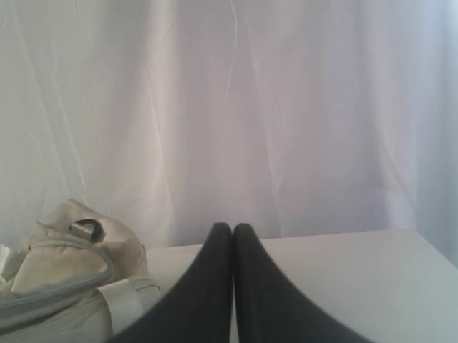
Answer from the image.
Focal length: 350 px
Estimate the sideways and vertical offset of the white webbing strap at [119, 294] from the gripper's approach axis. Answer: left 11.9 centimeters, down 20.5 centimeters
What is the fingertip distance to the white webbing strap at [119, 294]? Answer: about 32.0 centimeters
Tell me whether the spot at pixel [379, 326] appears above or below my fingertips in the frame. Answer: below
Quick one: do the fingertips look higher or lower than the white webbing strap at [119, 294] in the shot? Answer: higher
